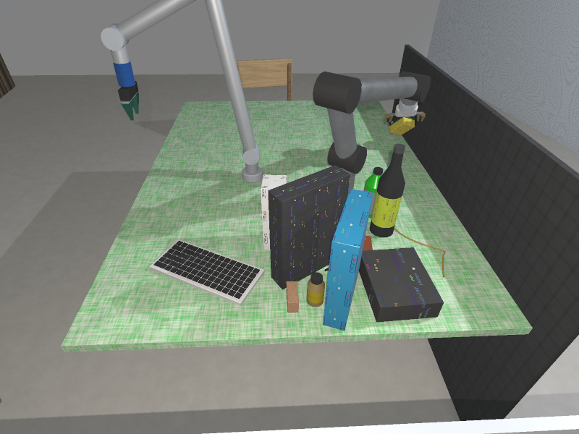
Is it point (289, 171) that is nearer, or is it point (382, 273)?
point (382, 273)

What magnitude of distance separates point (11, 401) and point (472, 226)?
1.981 meters

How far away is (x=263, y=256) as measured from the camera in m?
1.053

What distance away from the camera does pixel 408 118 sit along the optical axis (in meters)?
1.502

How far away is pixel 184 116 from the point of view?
1867 mm

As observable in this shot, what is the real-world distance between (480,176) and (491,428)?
2.972 feet

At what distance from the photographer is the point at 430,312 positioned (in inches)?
34.26

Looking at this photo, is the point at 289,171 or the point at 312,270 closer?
the point at 312,270

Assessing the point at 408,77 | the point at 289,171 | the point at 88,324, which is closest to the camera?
the point at 88,324

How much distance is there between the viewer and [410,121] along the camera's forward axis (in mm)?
1502

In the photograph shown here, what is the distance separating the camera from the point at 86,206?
2.539m

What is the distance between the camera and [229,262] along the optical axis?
1.008 m

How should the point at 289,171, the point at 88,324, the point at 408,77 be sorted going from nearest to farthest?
the point at 88,324 < the point at 408,77 < the point at 289,171

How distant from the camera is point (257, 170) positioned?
1.364 m

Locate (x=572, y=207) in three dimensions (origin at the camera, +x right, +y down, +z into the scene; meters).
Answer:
(0.692, -0.024, 0.865)

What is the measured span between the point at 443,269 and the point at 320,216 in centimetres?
41.2

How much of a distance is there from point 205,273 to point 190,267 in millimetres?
48

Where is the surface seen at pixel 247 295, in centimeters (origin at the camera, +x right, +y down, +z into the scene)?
(-11.1, 20.6, 92.8)

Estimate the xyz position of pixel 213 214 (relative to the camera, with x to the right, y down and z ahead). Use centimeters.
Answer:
(-26.2, -0.9, 121.1)

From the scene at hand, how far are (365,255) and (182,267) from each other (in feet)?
1.687

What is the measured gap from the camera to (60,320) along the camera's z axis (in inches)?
70.36

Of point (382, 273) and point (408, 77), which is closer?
point (382, 273)

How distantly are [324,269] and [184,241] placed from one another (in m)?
0.432
